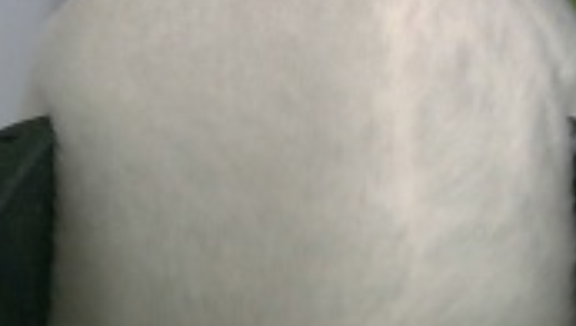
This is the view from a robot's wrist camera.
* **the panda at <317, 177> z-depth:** 8.4 centimetres
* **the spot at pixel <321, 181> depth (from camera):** 8.3 centimetres
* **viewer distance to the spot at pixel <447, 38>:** 8.8 centimetres
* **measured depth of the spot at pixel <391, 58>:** 8.6 centimetres
